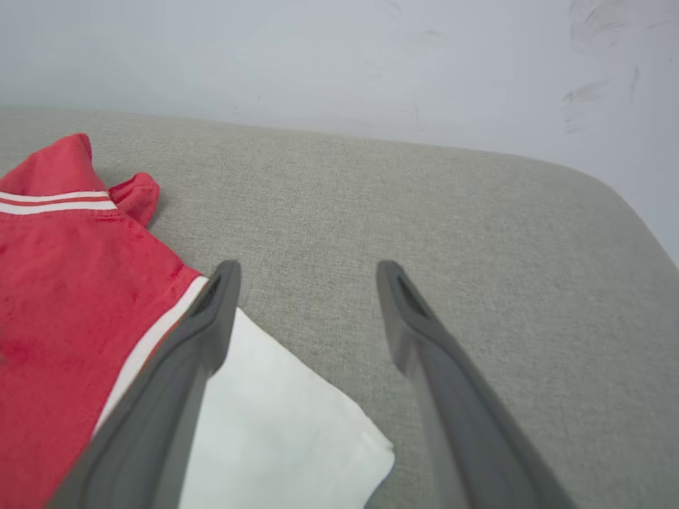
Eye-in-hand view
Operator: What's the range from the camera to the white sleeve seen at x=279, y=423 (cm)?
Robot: 16.2 centimetres.
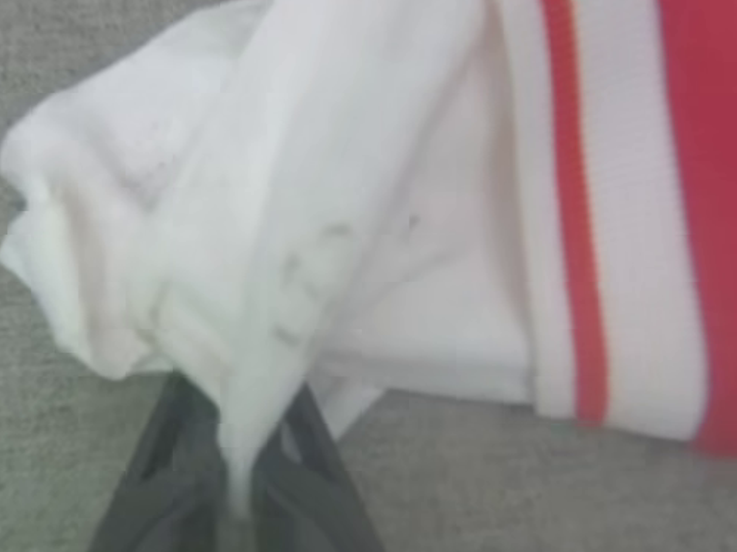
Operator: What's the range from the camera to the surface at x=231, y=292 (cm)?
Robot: 8.3 centimetres.
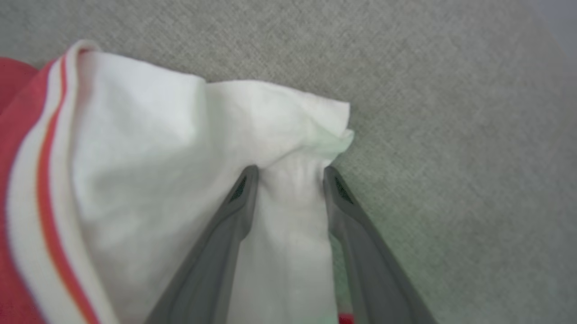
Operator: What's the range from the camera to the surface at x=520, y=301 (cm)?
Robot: 10.5 centimetres.
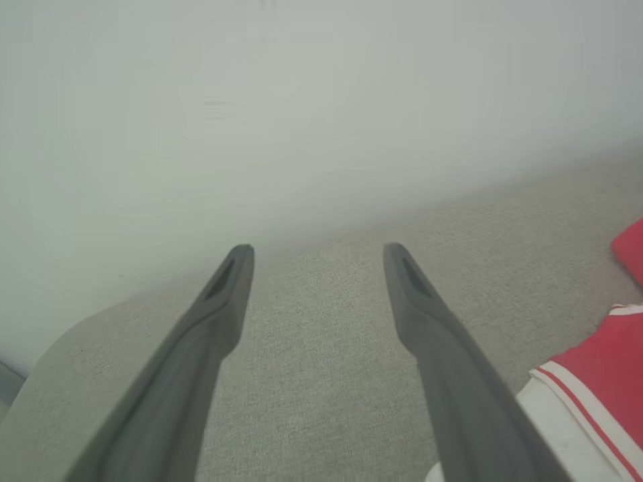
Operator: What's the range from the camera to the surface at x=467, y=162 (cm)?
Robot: 55.0 centimetres.
